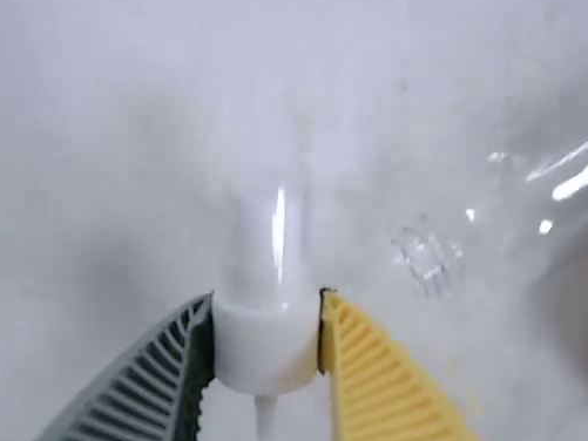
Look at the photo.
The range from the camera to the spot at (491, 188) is 6.9 inches.
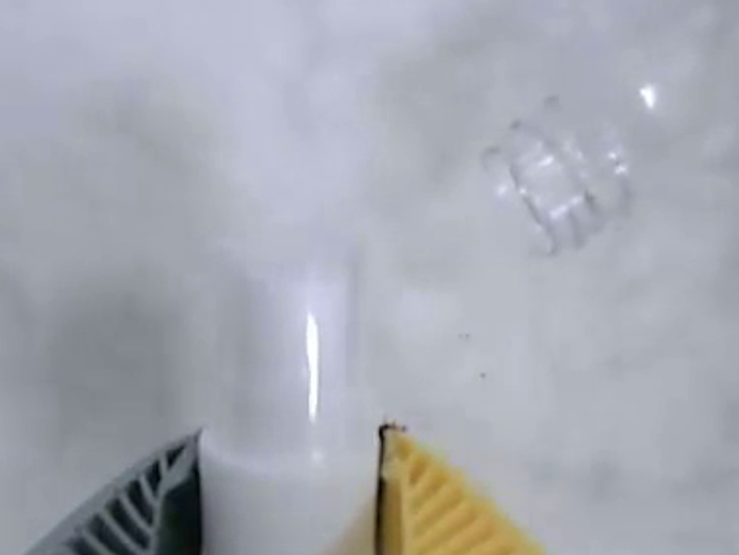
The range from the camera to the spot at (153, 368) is 5.7 inches.
